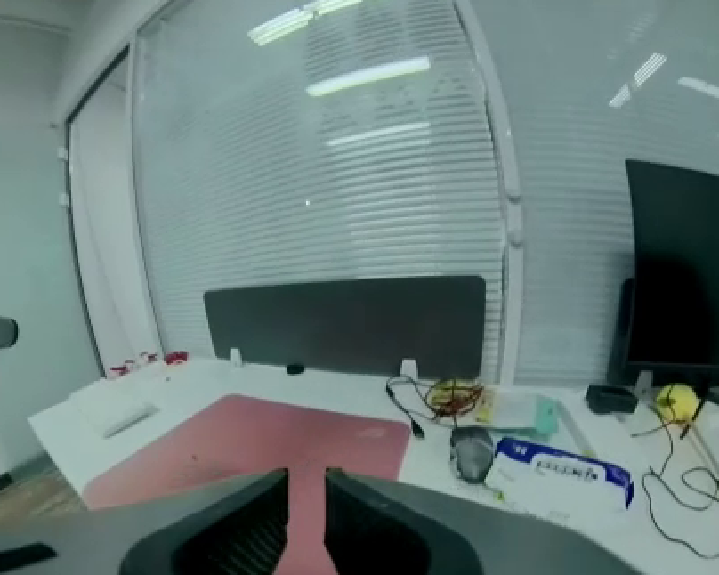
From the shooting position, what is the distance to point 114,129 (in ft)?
4.901

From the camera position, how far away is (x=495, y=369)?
0.585m

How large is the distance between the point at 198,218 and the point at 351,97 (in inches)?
23.05

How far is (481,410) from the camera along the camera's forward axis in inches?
17.02

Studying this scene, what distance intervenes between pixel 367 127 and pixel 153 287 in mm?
957

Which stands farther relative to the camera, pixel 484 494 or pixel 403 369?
pixel 403 369

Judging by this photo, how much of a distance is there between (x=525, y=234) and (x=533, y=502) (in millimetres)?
496

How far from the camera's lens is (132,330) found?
5.395 ft

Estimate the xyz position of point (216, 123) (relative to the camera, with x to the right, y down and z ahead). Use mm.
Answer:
(-425, -541, 736)

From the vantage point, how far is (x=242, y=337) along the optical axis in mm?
740

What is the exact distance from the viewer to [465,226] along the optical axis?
1.933ft

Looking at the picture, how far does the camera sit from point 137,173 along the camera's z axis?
0.858 metres

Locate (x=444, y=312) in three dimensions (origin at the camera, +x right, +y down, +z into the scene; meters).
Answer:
(0.182, 0.050, 0.577)

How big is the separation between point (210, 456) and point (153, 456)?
11.3 cm

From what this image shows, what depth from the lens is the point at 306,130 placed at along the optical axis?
66.2cm

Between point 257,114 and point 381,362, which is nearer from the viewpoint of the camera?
point 381,362

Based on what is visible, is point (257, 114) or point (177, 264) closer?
point (257, 114)
